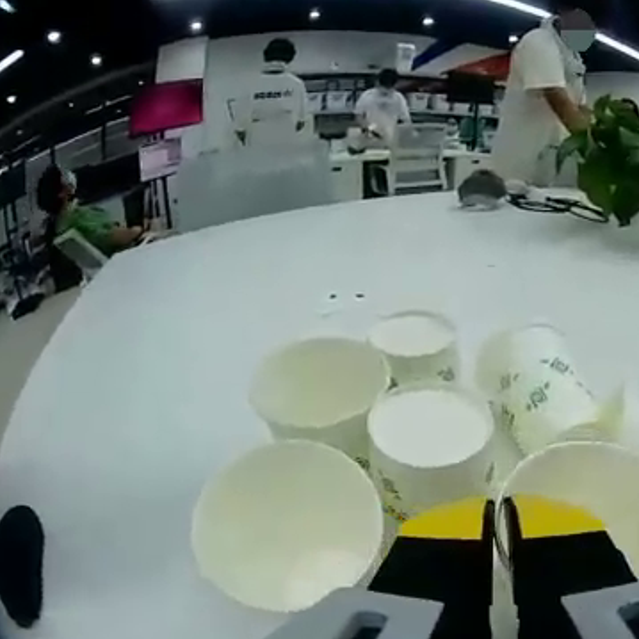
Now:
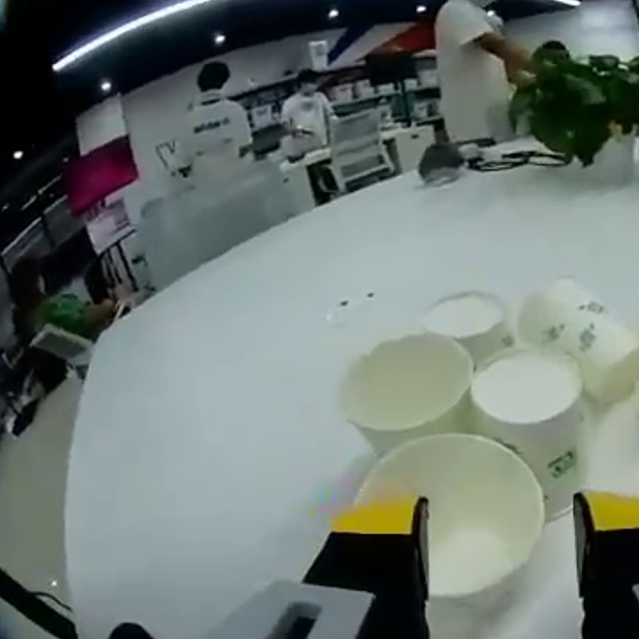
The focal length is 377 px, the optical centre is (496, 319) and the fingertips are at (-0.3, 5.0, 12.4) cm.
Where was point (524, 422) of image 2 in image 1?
[400, 461]
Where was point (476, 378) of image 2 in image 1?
[383, 400]
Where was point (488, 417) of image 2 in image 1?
[371, 443]
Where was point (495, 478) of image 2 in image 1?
[348, 507]
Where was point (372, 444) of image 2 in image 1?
[271, 432]
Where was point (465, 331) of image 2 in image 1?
[400, 351]
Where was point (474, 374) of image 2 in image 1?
[384, 396]
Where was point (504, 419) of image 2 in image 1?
[384, 450]
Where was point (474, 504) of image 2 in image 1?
[322, 525]
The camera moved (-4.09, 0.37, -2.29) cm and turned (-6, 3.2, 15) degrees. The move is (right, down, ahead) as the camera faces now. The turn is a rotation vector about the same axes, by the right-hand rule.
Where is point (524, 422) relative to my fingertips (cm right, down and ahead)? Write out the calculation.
Match in image 1: (400, 461)
Lens distortion: large, but it has little effect on this depth
Corrected for the turn = (400, 461) rotated by (6, -3.2, -15) degrees = (416, 441)
Disparity in x = 416 − 524 = -108 px
Pixels from centre = 416 − 496 = -80 px
Depth = (focal length × move right − pixels from centre × move ahead) / disparity = (377 × (-4.09) − (-80) × (-2.29)) / (-108) = (-1541.93 − 183.2) / (-108) = -1725.13 / (-108) = 16.0 cm
Right of the camera ≈ 1.2 cm
Down from the camera ≈ 4.5 cm
From the fingertips = (right, down, depth) − fingertips = (1.2, 4.5, 16.0) − (-0.3, 5.0, 12.4) = (1.5, -0.5, 3.6) cm
Is that point where the fingertips would close? no
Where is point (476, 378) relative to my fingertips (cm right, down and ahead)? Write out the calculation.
Match in image 1: (383, 400)
Lens distortion: small
Corrected for the turn = (383, 400) rotated by (6, -3.2, -15) degrees = (382, 390)
Disparity in x = 382 − 476 = -94 px
Pixels from centre = 382 − 496 = -114 px
Depth = (focal length × move right − pixels from centre × move ahead) / disparity = (377 × (-4.09) − (-114) × (-2.29)) / (-94) = (-1541.93 − 261.06) / (-94) = -1802.99 / (-94) = 19.2 cm
Right of the camera = (x − centre x) × depth / focal length = (476 − 496) × 19.2 / 377 = -1.0 cm
Down from the camera = (y − centre y) × depth / focal length = (378 − 319) × 19.2 / 377 = 3.0 cm
From the fingertips = (right, down, depth) − fingertips = (-1.0, 3.0, 19.2) − (-0.3, 5.0, 12.4) = (-0.7, -2.0, 6.8) cm
Is that point where the fingertips would close? no
